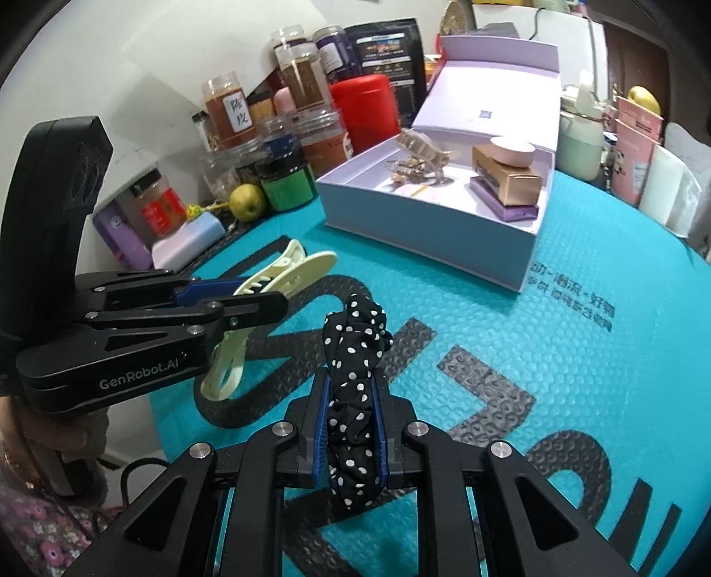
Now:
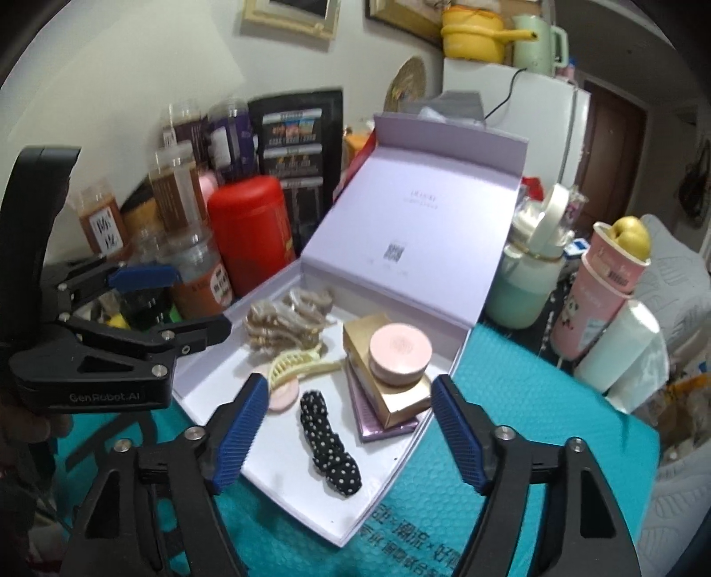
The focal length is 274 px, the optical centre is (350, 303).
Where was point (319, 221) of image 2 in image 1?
[414, 112]
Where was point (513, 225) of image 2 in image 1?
[562, 98]
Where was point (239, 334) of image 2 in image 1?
[376, 174]
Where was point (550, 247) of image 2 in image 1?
[590, 108]
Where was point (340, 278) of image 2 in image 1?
[449, 135]
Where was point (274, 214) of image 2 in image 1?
[388, 96]
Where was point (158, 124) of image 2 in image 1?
[269, 44]
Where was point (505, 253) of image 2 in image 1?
[561, 115]
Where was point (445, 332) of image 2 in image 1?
[536, 159]
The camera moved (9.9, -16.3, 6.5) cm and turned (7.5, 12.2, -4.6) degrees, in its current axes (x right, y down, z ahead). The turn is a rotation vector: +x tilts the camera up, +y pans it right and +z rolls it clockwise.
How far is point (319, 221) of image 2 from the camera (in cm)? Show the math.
Same point in image 1: (414, 112)
Lens distortion: too large to triangulate
Estimated depth ≈ 40.1 cm
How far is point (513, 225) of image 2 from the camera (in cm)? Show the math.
Same point in image 1: (562, 98)
Lens distortion: too large to triangulate
Estimated depth ≈ 26.4 cm
